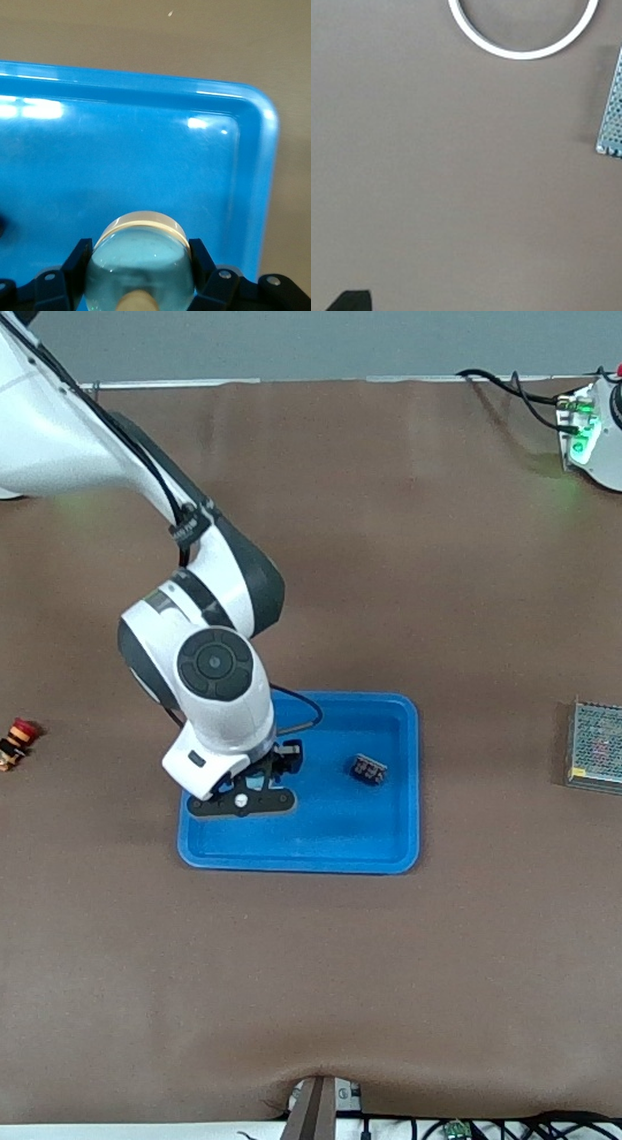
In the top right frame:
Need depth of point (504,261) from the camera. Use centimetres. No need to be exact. Roughly 68 centimetres
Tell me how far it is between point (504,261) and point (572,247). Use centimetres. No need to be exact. Roughly 8 centimetres
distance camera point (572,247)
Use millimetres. Roughly 658 millimetres
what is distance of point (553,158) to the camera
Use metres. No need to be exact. Roughly 0.64 metres
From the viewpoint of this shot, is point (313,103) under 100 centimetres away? Yes
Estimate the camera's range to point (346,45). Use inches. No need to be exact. Roughly 26 inches
